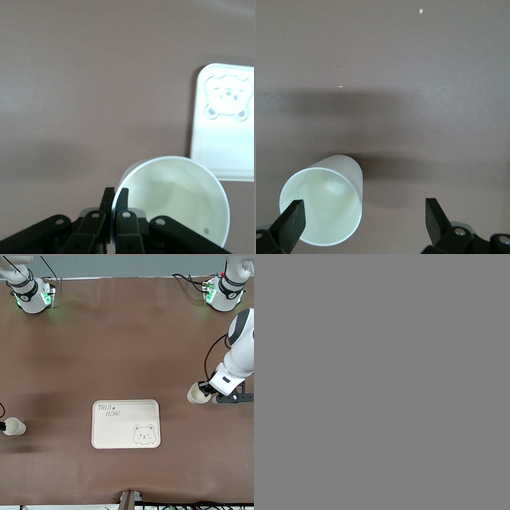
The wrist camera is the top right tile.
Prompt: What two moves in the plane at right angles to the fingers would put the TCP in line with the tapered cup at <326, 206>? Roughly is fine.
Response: Left by 49 mm; down by 39 mm.

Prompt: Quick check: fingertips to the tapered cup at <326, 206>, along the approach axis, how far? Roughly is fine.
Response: About 67 mm.

